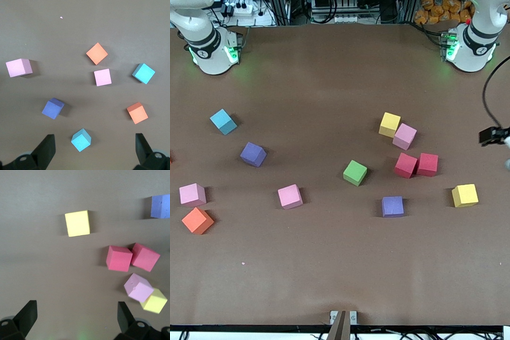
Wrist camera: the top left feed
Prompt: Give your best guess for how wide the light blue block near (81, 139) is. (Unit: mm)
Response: It measures about 79 millimetres.

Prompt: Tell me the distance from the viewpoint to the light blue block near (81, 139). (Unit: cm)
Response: Depth: 57.5 centimetres.

